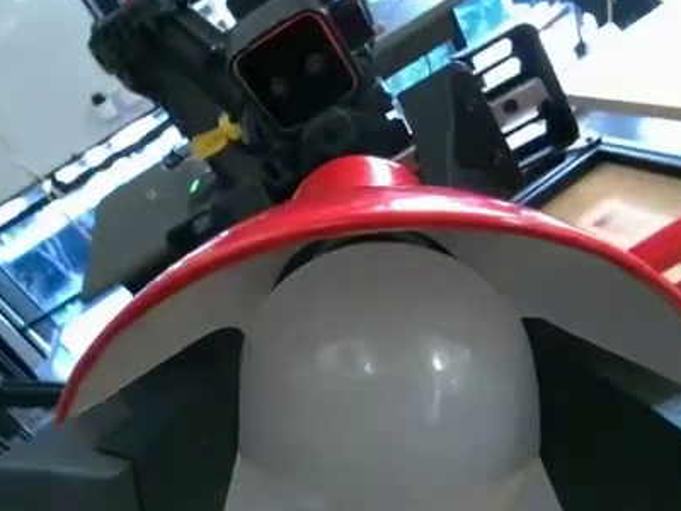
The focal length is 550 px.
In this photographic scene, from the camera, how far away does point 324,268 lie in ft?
0.307

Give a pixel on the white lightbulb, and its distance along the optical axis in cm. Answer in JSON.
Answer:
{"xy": [392, 367], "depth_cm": 8.3}

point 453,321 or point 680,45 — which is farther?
point 680,45

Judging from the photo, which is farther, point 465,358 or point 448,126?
point 448,126

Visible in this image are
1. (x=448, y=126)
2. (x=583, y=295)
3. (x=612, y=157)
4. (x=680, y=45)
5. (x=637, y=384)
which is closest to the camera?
(x=637, y=384)

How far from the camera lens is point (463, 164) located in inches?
8.26

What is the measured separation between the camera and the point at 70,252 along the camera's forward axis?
2.947 meters

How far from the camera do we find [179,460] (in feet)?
0.237

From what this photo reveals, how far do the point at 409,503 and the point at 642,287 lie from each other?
0.176 feet

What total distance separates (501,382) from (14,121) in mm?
3128

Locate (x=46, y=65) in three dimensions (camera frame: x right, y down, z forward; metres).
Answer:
(-1.417, -0.916, 2.613)

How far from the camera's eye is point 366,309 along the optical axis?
8.7cm

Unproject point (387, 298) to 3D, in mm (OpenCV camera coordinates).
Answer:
(7, 7, 87)

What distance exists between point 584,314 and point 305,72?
0.507 ft

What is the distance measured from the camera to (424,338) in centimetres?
8.4

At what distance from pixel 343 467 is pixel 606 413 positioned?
3.8 cm

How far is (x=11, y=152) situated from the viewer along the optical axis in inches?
106.65

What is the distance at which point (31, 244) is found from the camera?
9.463 feet
